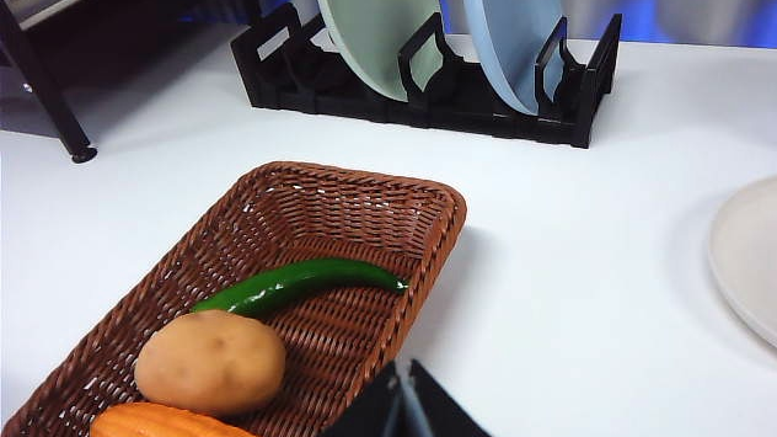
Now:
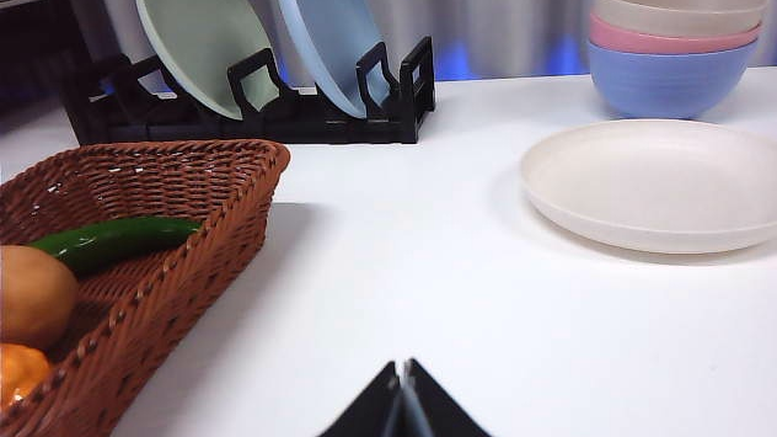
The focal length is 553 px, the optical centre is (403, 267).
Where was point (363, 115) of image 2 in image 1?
[533, 113]
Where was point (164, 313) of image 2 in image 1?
hidden
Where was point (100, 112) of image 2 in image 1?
[270, 74]
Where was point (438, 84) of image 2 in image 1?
[616, 44]
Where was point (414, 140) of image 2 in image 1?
[586, 144]
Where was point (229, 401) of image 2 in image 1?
out of view
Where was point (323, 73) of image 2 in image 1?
[501, 78]
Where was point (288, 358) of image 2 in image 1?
out of view
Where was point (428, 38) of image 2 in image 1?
[617, 19]
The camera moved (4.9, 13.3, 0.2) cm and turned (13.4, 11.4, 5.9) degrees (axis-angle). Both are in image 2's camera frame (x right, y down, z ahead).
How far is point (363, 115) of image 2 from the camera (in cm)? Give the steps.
Same point in image 1: (533, 113)
Lens distortion: small
Without the rotation = (533, 113) rotated by (-13.4, -11.4, -5.9) degrees = (409, 242)
Disparity in y = 242 - 115 = 127 px
Pixels from centre = 242 - 267 = -25 px
Depth = (focal length * move down - pixels from centre * move ahead) / disparity = (553 * 13.3 - (-25) * 0.2) / 127 = (7354.9 - (-5)) / 127 = 7359.9 / 127 = 58.0 cm
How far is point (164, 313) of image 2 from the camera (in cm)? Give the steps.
Same point in image 1: hidden, so can't triangulate
Depth ≈ 28.8 cm
